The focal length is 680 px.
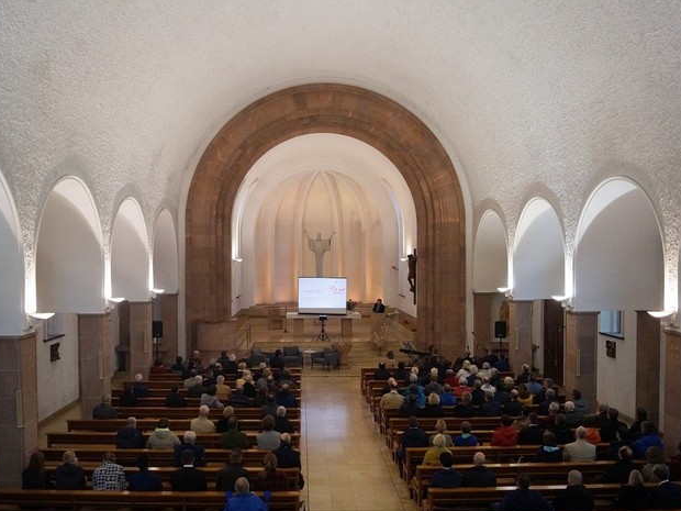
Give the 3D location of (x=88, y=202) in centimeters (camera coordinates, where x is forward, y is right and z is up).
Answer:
(1103, -412, 86)

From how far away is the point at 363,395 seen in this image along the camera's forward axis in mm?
15580

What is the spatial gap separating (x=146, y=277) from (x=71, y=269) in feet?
10.4

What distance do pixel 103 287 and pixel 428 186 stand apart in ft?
33.2

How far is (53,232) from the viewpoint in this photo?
11.4 metres

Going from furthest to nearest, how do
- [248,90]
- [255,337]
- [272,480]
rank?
[255,337], [248,90], [272,480]

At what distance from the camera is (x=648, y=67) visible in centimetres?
812

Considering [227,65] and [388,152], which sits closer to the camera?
[227,65]

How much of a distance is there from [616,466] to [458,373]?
6275mm

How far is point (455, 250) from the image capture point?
18.9 metres

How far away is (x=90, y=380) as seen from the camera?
1188 cm

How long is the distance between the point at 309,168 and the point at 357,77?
10.1 meters

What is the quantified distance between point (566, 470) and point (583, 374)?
4.02 meters

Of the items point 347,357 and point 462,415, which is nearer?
point 462,415

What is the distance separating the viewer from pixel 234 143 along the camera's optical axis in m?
18.3

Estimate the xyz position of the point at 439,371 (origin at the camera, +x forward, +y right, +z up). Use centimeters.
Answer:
(1422, 205, -241)

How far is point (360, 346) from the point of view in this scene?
21.6 m

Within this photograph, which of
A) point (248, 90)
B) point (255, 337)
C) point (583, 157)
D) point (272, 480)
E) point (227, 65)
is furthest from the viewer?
point (255, 337)

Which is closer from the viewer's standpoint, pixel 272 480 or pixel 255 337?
pixel 272 480

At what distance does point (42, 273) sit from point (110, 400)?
2.47 m

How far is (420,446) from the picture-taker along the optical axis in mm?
9606

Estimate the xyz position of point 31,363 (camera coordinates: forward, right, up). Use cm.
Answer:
(884, -407, -142)

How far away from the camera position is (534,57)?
412 inches
